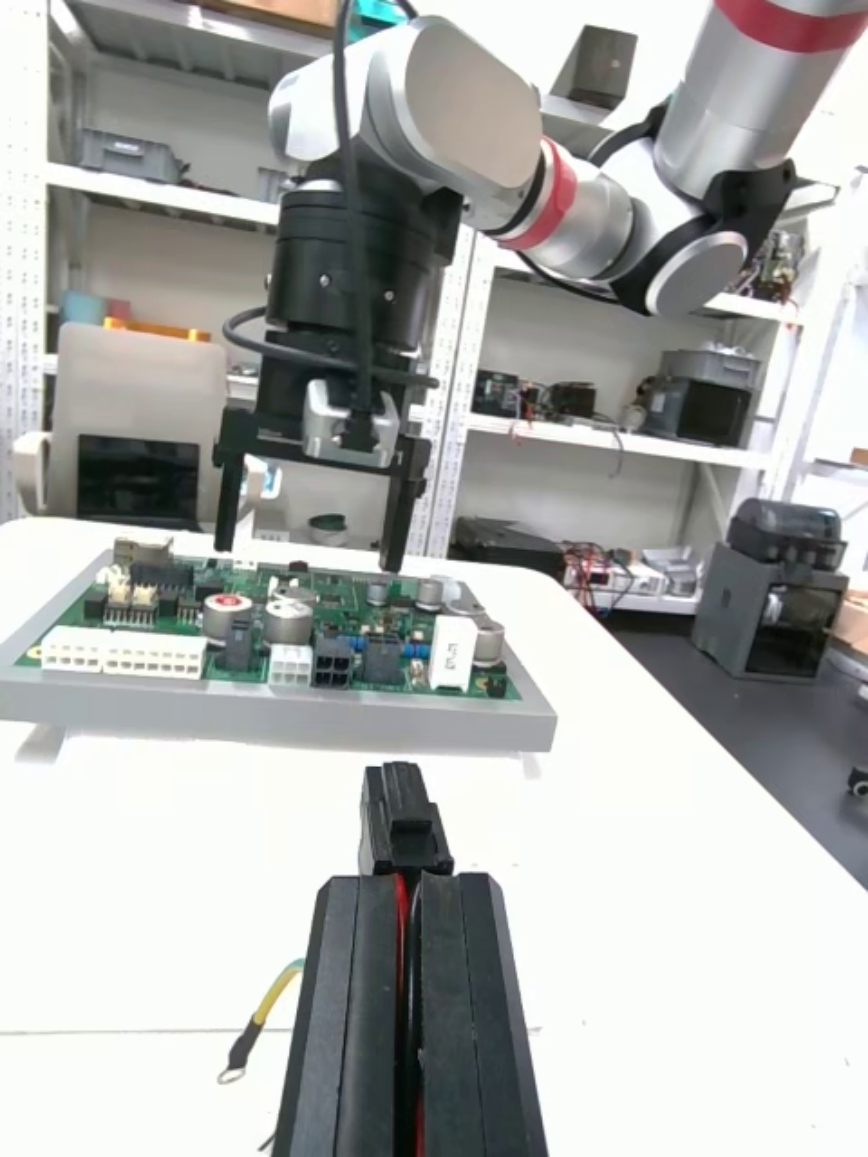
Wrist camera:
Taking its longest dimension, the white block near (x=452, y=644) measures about 25 millimetres.
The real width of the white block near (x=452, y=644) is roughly 14 millimetres.
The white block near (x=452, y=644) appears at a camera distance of 245 millimetres.
